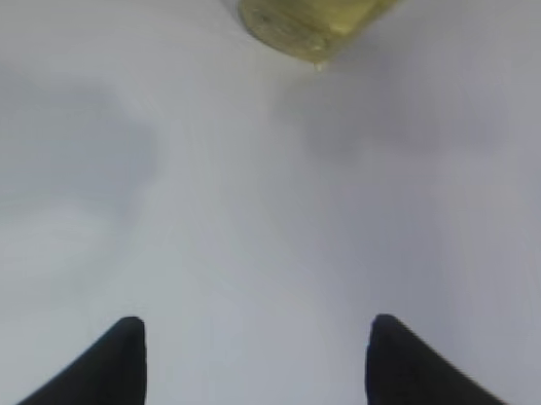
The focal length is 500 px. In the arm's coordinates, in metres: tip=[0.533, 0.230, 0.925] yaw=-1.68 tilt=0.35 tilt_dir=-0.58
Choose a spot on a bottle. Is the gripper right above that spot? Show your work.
Bottle: at (308, 24)
Going straight down, the gripper lands at: (205, 259)
Error right in the picture ≈ 0.047 m
Error up in the picture ≈ 0.117 m
Picture right, in the arm's axes = (cos(yaw), sin(yaw)) = (cos(-1.68), sin(-1.68)) = (-0.109, -0.994)
Picture up, in the arm's axes = (-sin(yaw), cos(yaw)) = (0.994, -0.109)
Move = error right × picture right + error up × picture up = 0.047 × (-0.109, -0.994) + 0.117 × (0.994, -0.109) = (0.111, -0.059) m
New position = tip + move = (0.533, 0.230) + (0.111, -0.059) = (0.644, 0.171) m
Length of the move = √(0.111² + (-0.059)²) = 0.126 m
Lined up (within 0.02 m)? 0.126 ≥ 0.02, so no
